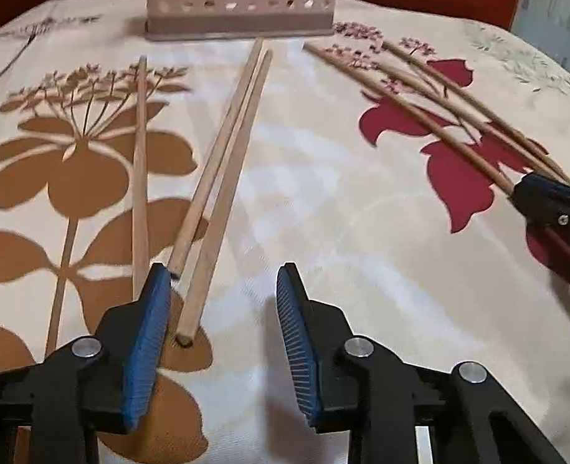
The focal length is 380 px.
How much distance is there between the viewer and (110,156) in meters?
0.184

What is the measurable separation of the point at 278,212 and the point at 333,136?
0.073m

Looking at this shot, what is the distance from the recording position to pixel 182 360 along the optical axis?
0.121 meters

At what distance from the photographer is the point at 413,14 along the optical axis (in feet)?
1.518

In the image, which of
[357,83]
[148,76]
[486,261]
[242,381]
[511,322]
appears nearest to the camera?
[242,381]

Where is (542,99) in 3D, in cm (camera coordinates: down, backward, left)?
(-12.7, -32.9, -28.6)

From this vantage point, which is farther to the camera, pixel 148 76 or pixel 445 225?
pixel 148 76

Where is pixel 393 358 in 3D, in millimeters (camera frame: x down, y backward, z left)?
(29, -82, -25)

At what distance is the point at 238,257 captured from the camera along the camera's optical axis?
154mm

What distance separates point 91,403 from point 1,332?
8.0 centimetres

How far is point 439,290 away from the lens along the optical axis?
154mm

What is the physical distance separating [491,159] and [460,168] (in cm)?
3.5

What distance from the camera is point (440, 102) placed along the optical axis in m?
0.271

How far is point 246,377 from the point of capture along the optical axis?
121 mm

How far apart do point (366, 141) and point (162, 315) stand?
162mm

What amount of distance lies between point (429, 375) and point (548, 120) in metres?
0.331

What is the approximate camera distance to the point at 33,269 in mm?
132

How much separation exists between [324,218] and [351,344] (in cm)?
9.4

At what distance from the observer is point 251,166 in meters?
0.193

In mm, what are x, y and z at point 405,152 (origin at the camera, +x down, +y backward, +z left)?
(-45, -220, -74)

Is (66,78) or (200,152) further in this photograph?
(66,78)

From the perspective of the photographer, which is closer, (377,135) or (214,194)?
(214,194)

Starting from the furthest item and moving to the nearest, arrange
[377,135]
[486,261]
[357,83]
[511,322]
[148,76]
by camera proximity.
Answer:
[357,83]
[148,76]
[377,135]
[486,261]
[511,322]
